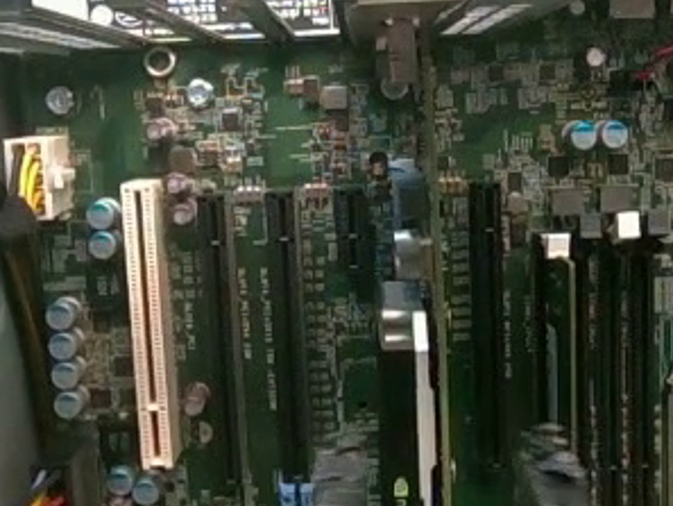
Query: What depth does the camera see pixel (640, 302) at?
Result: Measured from the camera, pixel (640, 302) is 0.274 meters away.
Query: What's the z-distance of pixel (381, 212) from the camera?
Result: The camera depth at pixel (381, 212) is 0.274 meters.
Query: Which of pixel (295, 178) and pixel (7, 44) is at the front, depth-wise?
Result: Depth-wise, of pixel (295, 178) and pixel (7, 44), the nearer is pixel (7, 44).
